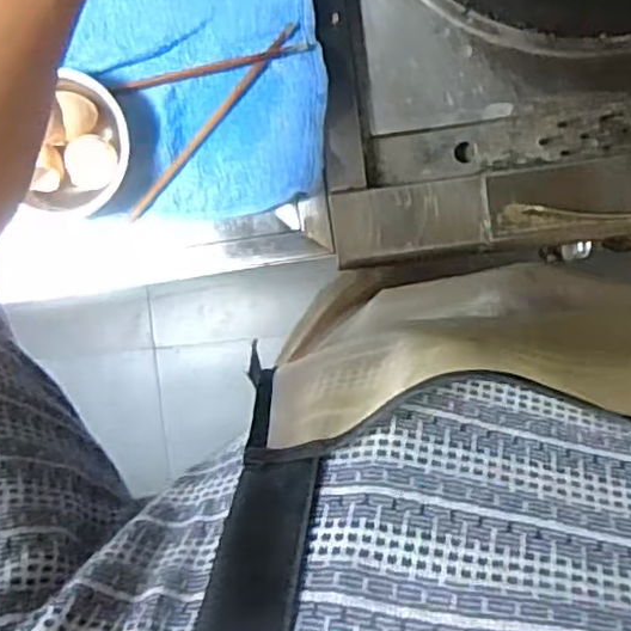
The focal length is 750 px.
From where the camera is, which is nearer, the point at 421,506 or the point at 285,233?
the point at 421,506

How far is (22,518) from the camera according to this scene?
24.5cm

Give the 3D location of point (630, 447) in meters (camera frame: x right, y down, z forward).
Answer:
(0.107, 0.045, 0.258)

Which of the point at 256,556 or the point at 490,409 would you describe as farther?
the point at 490,409

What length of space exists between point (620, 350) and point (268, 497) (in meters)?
0.198

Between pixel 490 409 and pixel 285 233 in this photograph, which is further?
pixel 285 233

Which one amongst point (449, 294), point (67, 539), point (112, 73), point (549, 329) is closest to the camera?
point (67, 539)

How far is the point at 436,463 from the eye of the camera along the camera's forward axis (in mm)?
247

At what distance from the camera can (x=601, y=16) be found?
65.1 centimetres

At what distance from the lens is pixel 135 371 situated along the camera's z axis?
59.11 inches

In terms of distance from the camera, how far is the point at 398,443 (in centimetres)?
25.2

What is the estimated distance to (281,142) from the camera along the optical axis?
2.180ft

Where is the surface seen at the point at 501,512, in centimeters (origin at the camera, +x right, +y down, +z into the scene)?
(5.7, 6.1, 23.4)

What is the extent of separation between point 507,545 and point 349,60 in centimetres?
55.6

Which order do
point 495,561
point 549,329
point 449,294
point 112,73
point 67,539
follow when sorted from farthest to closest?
point 112,73, point 449,294, point 549,329, point 67,539, point 495,561

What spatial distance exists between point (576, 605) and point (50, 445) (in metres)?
0.188

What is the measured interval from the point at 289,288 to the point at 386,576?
131.2 cm

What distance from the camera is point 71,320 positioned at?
4.867 feet

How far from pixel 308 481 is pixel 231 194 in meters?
0.468

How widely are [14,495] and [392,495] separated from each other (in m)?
0.125

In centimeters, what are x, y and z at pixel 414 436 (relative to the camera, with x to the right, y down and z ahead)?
(3.3, 4.1, 25.5)

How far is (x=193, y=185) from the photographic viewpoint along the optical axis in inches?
26.60

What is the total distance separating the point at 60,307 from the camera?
1.472 meters
